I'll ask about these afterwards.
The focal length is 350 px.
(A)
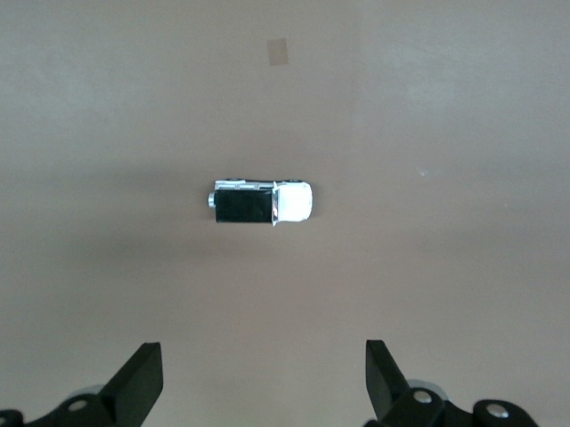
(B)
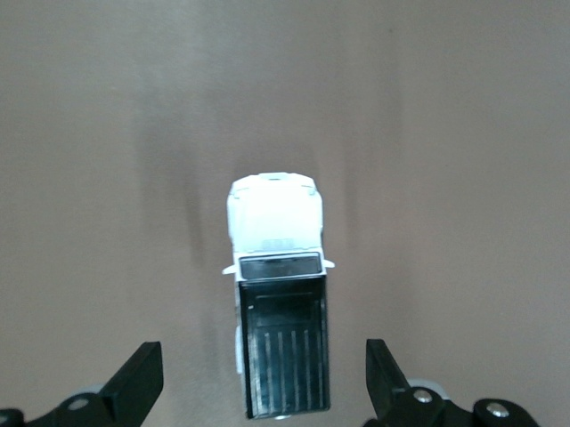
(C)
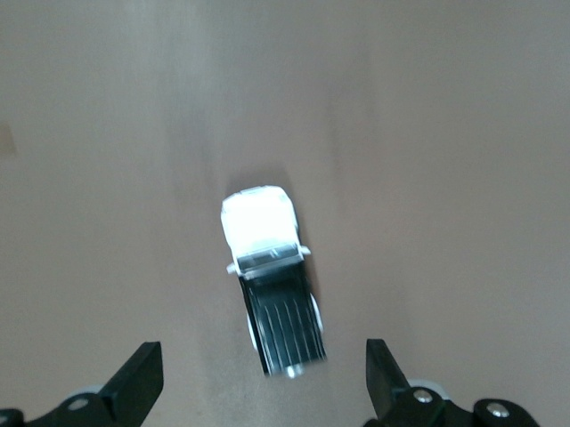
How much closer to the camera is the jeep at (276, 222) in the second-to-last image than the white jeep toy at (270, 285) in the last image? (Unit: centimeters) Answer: 4.9 cm
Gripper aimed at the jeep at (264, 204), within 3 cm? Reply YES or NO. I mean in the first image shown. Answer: NO
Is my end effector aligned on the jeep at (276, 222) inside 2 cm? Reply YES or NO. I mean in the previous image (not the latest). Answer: NO
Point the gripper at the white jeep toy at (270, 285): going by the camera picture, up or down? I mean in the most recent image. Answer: Up
